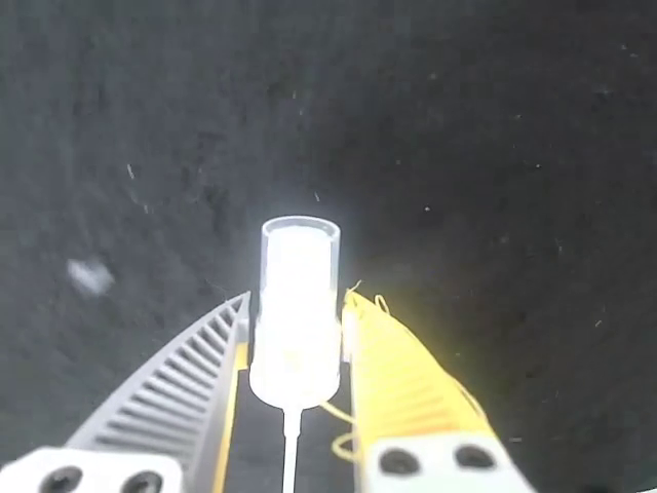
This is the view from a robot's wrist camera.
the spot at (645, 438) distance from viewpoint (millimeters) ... 184
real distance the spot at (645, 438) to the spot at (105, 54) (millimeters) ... 232
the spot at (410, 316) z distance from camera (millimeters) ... 157
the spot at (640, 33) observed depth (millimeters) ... 123
